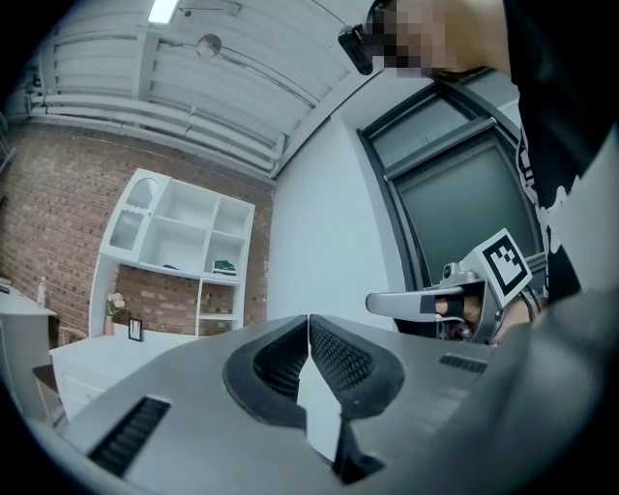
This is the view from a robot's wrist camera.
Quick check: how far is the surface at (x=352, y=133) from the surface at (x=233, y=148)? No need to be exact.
1.14 m.
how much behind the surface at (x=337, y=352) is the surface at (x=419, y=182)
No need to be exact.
0.72 m.
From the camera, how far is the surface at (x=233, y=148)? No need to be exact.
1.22 m.
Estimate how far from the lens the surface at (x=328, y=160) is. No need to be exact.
1.04 m.
